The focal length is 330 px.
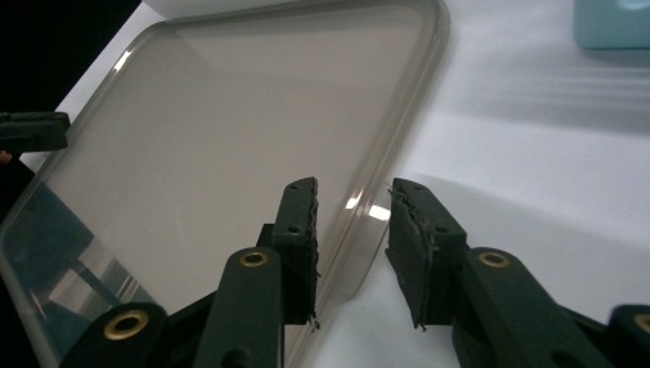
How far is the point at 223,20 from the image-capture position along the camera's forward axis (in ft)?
0.84

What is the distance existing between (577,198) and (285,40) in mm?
168

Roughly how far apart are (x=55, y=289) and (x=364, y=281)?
0.20 meters

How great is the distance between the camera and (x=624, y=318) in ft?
0.17

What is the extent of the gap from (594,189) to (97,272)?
230 millimetres

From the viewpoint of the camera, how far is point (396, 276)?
0.10 metres

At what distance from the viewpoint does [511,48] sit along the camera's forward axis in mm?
122

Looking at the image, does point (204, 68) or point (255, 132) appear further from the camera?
point (204, 68)

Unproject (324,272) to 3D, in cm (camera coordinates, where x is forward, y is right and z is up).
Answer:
(11.6, 0.0, -3.1)

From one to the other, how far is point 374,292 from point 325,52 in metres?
0.12

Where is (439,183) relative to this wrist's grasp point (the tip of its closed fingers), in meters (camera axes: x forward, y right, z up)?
(0.000, 0.030, 0.009)

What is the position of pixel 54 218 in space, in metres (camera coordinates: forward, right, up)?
(0.245, -0.200, -0.025)

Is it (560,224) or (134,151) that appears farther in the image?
(134,151)

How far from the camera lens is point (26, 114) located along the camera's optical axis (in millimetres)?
293

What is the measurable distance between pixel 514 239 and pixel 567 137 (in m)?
0.04

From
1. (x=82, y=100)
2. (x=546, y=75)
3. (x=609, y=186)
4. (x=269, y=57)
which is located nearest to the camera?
(x=609, y=186)

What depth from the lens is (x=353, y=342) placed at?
10.2cm

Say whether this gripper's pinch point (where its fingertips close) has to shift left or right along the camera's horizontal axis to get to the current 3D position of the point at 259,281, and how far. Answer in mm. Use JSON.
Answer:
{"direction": "left", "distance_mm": 21}

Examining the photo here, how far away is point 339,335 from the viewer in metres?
0.10

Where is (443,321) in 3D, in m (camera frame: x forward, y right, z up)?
(0.075, 0.027, -0.031)

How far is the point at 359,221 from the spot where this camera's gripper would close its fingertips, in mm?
9

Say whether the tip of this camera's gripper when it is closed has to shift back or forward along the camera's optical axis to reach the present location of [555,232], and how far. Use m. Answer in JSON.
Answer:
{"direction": "back", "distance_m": 0.023}

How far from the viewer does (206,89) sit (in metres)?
0.22

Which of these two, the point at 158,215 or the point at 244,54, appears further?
the point at 244,54

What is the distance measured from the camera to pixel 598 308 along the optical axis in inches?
3.09

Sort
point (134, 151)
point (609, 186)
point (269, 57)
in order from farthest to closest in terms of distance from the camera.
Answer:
point (134, 151)
point (269, 57)
point (609, 186)

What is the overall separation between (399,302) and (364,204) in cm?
3.6
